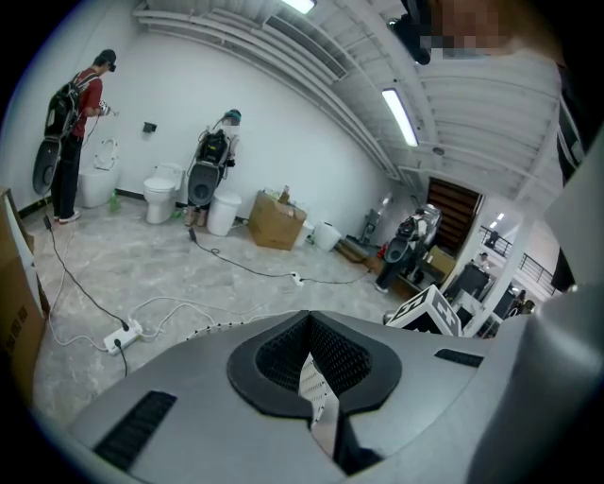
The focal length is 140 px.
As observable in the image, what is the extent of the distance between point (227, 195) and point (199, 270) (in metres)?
1.09

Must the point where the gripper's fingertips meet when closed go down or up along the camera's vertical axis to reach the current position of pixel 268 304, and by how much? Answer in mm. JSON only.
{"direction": "down", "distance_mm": 455}

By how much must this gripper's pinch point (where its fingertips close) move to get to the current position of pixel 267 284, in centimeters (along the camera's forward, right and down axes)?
(120.0, -38.6, 34.5)

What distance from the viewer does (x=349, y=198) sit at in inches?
135.83

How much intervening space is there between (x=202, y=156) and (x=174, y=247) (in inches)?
39.36

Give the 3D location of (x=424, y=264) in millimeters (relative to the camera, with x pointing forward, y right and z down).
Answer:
(2072, 2038, 381)

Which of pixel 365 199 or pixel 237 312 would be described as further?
pixel 365 199

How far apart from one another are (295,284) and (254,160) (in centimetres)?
195.3

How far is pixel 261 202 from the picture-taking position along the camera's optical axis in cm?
206.4

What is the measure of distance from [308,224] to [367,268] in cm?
178.0

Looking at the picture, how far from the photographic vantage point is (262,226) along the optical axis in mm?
1878

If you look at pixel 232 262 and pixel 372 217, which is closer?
pixel 232 262

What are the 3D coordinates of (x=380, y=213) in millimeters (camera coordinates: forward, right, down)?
(4411, 2452, -973)

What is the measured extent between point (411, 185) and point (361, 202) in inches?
66.30

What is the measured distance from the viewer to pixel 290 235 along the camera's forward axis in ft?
6.82

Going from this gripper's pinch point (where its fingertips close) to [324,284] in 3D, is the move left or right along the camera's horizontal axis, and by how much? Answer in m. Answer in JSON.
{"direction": "right", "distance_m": 0.209}

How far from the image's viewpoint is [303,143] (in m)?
2.24

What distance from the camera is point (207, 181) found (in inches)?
50.86

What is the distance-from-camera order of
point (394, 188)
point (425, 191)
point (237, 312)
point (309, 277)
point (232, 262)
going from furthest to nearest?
1. point (394, 188)
2. point (425, 191)
3. point (309, 277)
4. point (232, 262)
5. point (237, 312)

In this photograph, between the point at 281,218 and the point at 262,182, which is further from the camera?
the point at 262,182

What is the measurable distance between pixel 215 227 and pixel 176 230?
0.47m

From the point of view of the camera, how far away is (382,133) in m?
2.40

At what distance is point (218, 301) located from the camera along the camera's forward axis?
879 mm

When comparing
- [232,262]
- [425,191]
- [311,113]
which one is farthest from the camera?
[425,191]

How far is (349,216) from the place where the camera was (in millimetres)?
3748

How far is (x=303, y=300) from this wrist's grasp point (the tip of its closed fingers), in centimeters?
131.5

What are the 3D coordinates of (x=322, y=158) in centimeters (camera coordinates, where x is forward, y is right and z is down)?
(256.0, 29.7, -164.8)
